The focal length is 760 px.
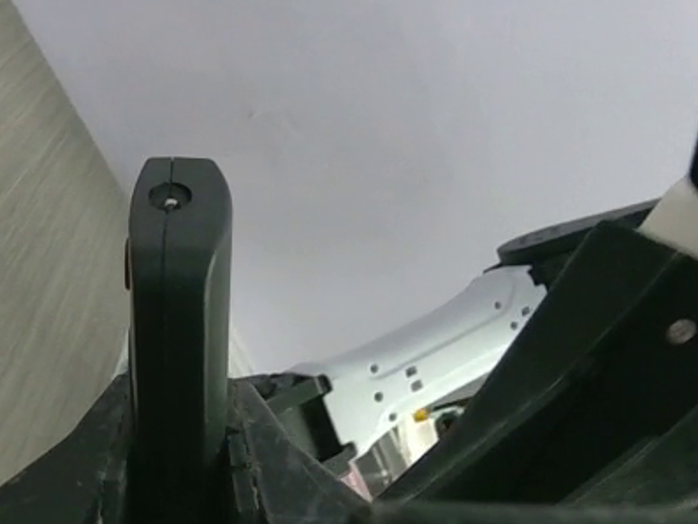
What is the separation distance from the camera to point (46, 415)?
17.55 inches

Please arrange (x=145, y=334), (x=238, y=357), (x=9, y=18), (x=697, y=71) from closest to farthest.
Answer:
1. (x=145, y=334)
2. (x=9, y=18)
3. (x=697, y=71)
4. (x=238, y=357)

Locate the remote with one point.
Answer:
(180, 278)

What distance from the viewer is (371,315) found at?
82.8cm

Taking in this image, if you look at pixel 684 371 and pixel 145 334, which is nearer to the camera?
pixel 145 334

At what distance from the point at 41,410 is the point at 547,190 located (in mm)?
524

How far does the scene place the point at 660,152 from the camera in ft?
2.511

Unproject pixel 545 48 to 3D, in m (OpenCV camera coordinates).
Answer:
(0.163, -0.183, 0.709)

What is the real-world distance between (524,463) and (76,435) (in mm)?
135

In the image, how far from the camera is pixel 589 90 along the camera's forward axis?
73.1 cm

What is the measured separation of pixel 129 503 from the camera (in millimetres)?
90

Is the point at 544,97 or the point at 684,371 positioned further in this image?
the point at 544,97

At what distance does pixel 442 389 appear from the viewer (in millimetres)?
529

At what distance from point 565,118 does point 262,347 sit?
0.374 m

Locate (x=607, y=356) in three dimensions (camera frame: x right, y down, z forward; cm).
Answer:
(6.4, 2.5, 21.1)

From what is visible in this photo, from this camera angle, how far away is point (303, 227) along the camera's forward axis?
77.1cm

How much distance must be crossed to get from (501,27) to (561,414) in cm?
54.9

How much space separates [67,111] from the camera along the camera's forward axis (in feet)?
2.088
